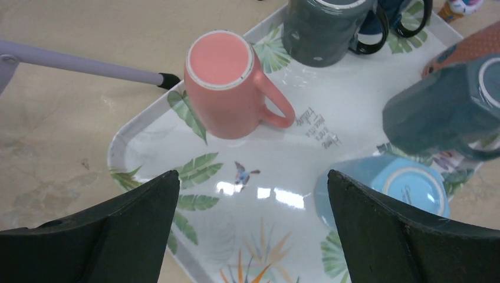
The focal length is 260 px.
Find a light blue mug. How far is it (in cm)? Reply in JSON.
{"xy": [401, 186], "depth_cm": 18.6}
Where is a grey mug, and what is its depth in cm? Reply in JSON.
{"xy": [324, 26], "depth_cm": 26.3}
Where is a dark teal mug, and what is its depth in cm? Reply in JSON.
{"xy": [442, 106], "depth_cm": 23.0}
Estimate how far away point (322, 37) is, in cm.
27.8
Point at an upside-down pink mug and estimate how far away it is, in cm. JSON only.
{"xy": [227, 82], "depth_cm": 20.6}
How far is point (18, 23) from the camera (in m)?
0.329
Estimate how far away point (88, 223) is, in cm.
7.1
